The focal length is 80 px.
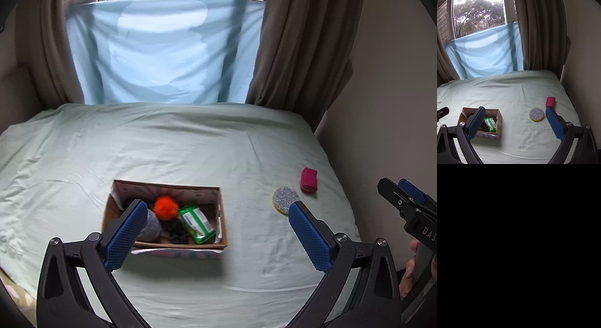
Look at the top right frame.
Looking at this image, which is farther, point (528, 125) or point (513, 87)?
point (513, 87)

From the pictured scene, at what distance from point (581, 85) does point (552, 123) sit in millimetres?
768

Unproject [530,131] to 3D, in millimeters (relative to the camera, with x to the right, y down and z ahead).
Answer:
(82, 320, 429)

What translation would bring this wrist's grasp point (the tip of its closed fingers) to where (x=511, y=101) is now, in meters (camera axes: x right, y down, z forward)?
(-0.055, 0.119, 0.508)

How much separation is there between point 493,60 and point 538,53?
0.64 m

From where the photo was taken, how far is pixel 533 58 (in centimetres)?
85.1

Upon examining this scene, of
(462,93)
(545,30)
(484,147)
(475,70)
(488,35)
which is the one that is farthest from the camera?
(475,70)

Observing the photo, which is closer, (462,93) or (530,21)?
(530,21)

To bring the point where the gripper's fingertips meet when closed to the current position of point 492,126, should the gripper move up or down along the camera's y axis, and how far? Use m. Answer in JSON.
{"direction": "down", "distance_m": 0.238}

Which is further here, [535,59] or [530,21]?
[535,59]

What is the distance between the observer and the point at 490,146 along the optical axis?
34.2 centimetres

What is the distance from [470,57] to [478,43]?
26.0cm

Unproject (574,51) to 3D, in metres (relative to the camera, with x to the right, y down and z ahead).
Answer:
(0.590, -0.338, 0.628)

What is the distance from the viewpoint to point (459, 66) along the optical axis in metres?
1.05

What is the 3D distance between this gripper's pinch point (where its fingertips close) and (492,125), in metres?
0.40

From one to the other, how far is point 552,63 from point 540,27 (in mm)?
481

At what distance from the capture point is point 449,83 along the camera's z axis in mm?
895

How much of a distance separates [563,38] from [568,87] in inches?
22.89

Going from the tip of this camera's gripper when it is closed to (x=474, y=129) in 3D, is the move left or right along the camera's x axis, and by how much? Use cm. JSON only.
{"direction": "left", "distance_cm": 4.7}

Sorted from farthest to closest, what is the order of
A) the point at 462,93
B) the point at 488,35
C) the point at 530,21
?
the point at 488,35, the point at 462,93, the point at 530,21

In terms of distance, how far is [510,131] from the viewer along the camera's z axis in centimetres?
43.9

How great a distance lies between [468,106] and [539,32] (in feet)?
3.30

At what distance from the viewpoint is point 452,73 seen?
3.155ft

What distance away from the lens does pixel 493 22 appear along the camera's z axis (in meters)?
0.77

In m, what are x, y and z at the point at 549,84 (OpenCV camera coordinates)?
(0.317, 0.027, 0.757)

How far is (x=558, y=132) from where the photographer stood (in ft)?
0.23

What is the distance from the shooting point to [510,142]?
37.7 cm
